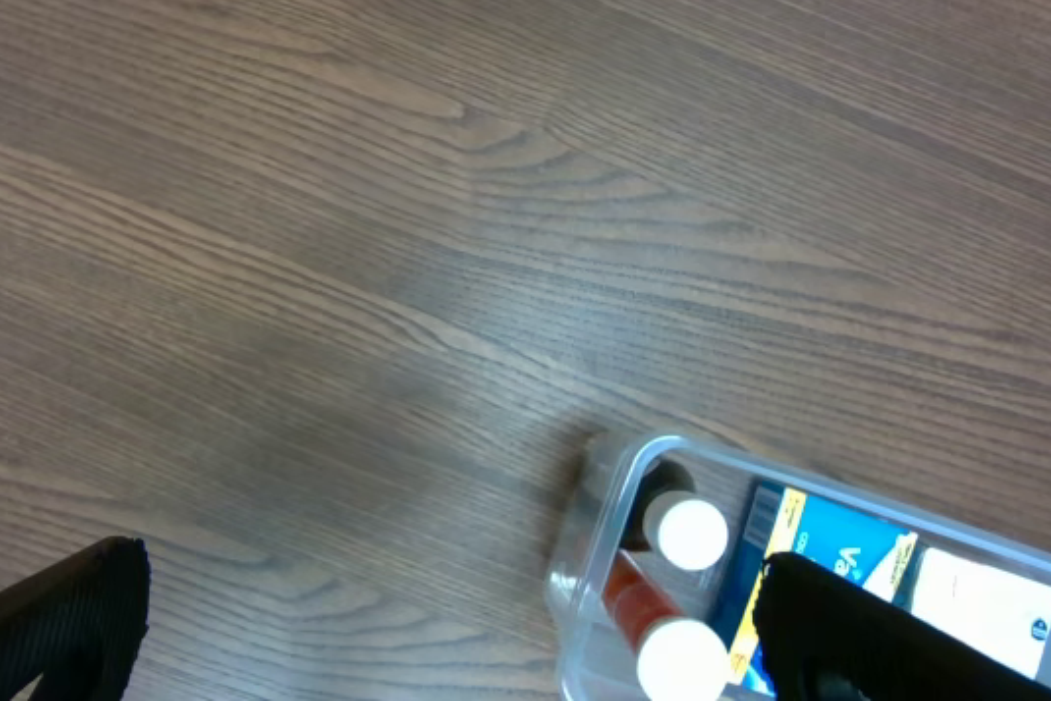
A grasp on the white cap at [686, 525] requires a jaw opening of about 35 mm.
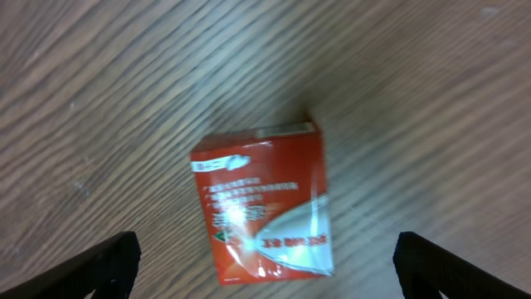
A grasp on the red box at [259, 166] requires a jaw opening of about 67 mm.
